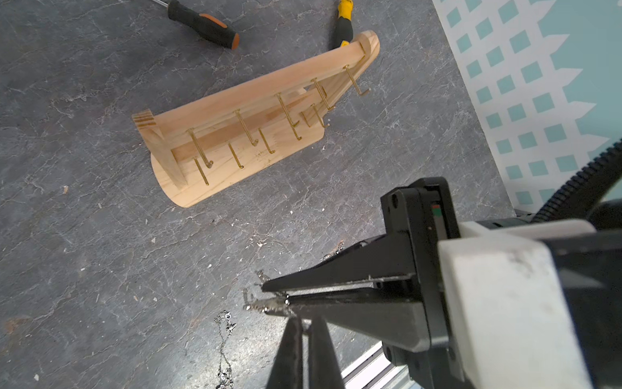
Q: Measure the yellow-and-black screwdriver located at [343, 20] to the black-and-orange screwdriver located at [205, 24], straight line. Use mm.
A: Just about 234 millimetres.
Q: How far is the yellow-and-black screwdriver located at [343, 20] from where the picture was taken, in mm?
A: Close to 458 millimetres.
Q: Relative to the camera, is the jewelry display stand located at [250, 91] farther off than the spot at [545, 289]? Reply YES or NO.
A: YES
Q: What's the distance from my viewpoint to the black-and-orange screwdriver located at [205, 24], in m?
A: Maybe 0.361 metres.
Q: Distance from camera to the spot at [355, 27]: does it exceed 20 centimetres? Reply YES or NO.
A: YES
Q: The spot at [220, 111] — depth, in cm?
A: Maybe 20.7 centimetres.
